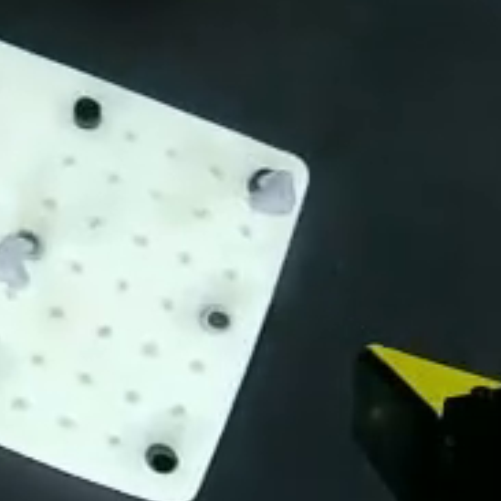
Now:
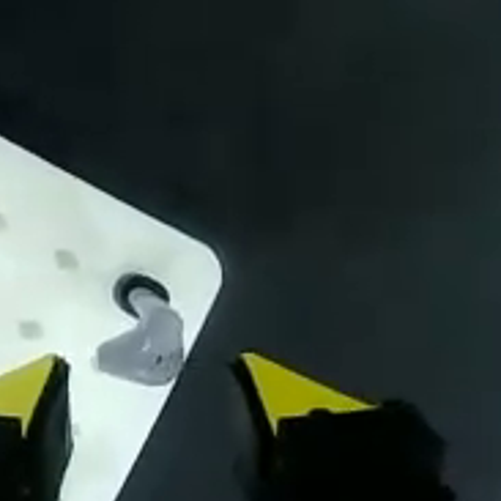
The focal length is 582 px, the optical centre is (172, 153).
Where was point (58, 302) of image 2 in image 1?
[216, 197]
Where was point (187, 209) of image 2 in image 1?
[283, 140]
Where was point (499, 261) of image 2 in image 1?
[496, 163]
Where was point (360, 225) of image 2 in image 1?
[391, 143]
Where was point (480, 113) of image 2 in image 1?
[465, 68]
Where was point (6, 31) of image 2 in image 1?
[161, 49]
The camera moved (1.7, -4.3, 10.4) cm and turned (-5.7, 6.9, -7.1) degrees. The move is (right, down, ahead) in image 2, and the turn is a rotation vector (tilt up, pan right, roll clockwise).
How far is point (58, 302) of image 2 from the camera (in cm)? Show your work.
In image 1: (216, 197)
Lens distortion: too large to triangulate
Depth ≈ 13.8 cm
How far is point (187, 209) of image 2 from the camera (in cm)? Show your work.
In image 1: (283, 140)
Lens distortion: small
Without the rotation = (283, 140) rotated by (5.7, -6.9, 7.1) degrees = (217, 92)
Shift in y = 92 - 209 = -117 px
Pixels from centre = 92 - 153 = -61 px
Depth = (focal length · move down - pixels from centre · move ahead) / shift = (582 · (-4.3) - (-61) · 10.4) / (-117) = (-2502.6 - (-634.4)) / (-117) = -1868.2 / (-117) = 16.0 cm
